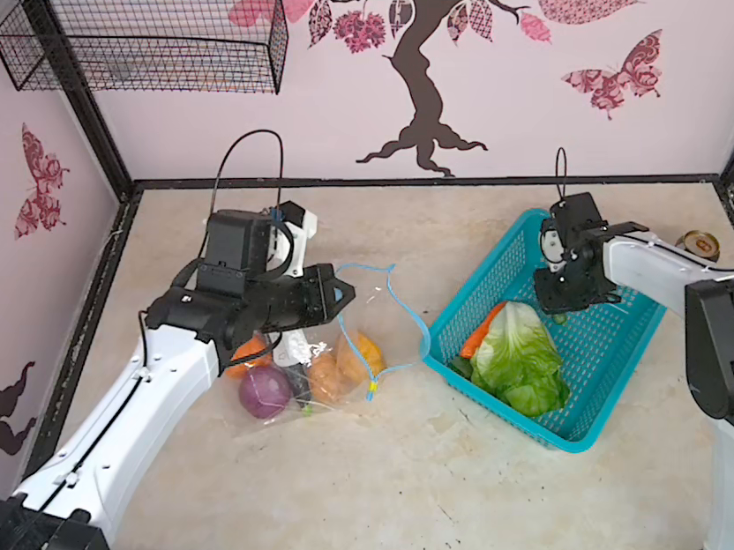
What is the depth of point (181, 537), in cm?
84.2
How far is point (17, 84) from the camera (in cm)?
88.0
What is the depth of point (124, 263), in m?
1.13
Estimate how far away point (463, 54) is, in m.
1.08
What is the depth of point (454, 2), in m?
1.00
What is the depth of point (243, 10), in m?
0.95
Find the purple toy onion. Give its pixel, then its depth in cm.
(264, 390), 89.8 cm
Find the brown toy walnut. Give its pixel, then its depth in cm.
(325, 373), 91.4 cm
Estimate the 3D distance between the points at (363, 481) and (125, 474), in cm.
46.8
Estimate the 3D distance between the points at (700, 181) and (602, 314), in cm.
40.7
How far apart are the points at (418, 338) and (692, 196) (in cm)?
66.1
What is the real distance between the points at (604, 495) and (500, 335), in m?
0.26
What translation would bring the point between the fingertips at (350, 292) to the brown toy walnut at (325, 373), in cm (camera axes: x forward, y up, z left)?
9.5, -12.3, 4.4
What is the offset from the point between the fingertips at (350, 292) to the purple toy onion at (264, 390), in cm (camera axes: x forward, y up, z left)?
8.0, -14.4, 12.8
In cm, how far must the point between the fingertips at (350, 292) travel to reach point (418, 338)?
11.9
